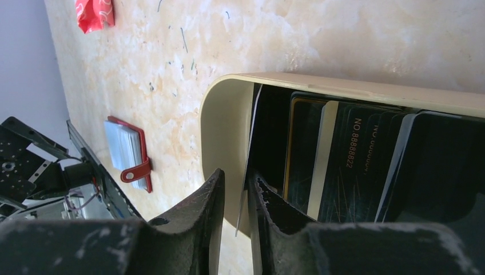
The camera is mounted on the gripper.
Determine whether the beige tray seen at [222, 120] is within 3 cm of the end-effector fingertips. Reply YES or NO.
NO.

